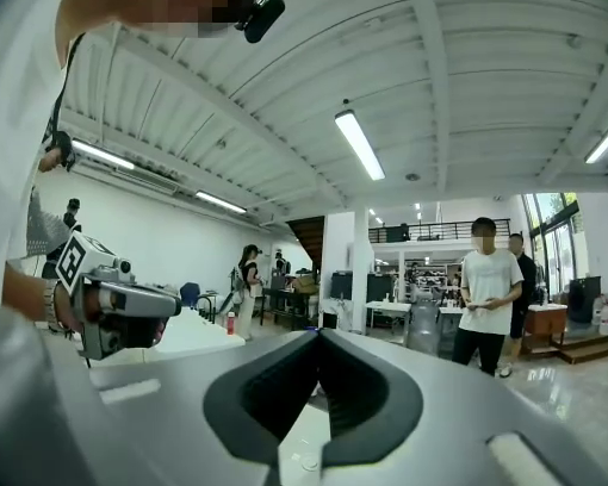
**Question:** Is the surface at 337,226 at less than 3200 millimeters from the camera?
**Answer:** no

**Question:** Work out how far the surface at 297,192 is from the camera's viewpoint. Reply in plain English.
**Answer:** In camera coordinates, the surface at 297,192 has a depth of 133.2 inches.

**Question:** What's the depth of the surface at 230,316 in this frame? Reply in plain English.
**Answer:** The camera sees the surface at 230,316 at a depth of 65.6 inches.

